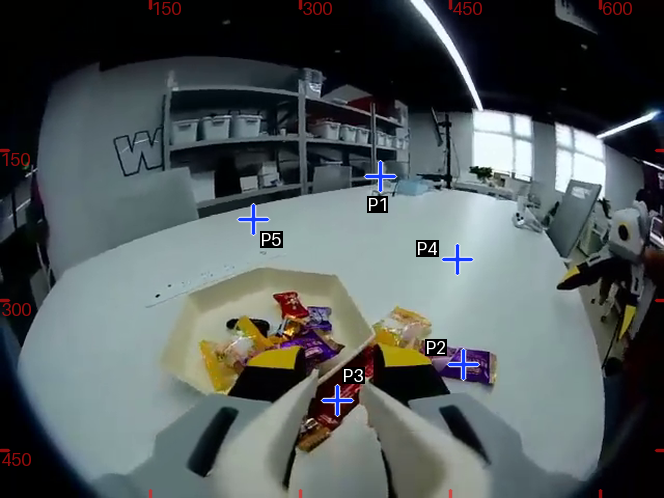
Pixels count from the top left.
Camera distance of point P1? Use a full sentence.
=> From the lens, point P1 is about 349.5 centimeters away.
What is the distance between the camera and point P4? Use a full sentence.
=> The depth of point P4 is 37.1 centimeters.
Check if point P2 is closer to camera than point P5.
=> yes
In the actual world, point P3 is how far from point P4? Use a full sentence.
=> From point P3 to point P4 it is 34.2 centimeters.
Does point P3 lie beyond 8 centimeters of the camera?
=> yes
